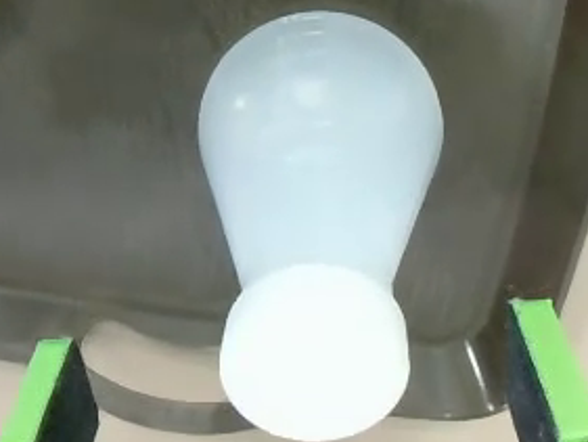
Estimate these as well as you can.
> Find how much deeper the point at column 501, row 407 is than the point at column 365, row 386 in this image.
[A] 331 mm
[B] 155 mm
[C] 73 mm
B
> Depth-wise, the point at column 488, row 394 or the point at column 80, row 40: which comes first?
[A] the point at column 80, row 40
[B] the point at column 488, row 394
A
> Could you estimate how far the point at column 553, row 275 is from the camera?
[A] 279 mm
[B] 175 mm
A
